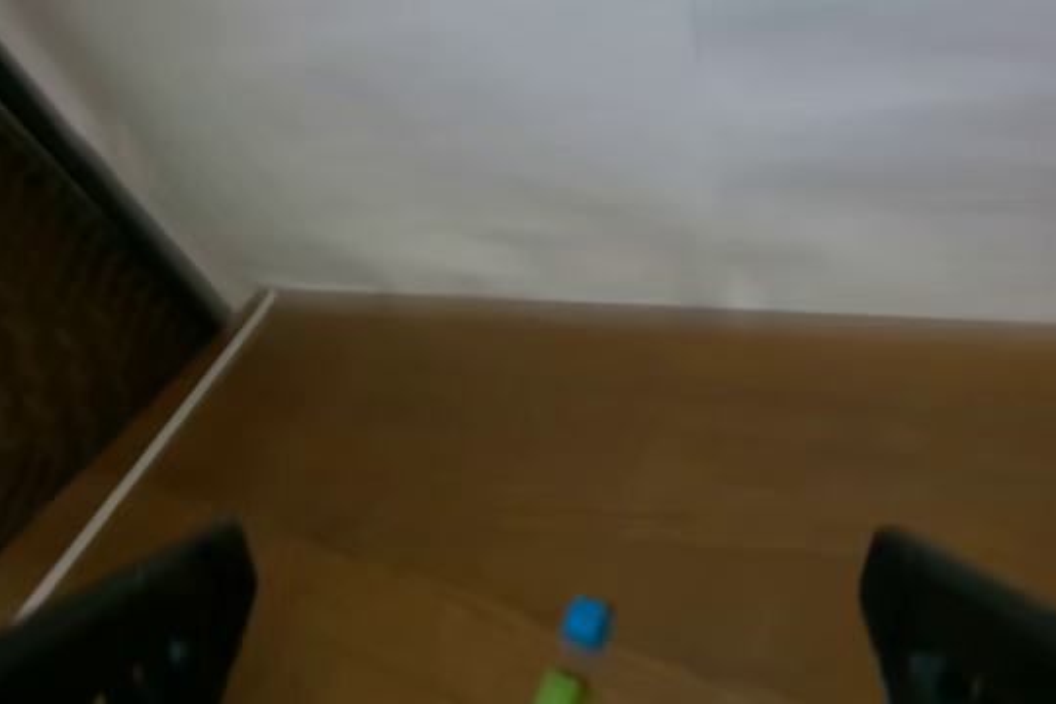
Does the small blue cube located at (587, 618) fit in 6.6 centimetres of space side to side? Yes
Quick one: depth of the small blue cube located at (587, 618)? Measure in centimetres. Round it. 50 centimetres
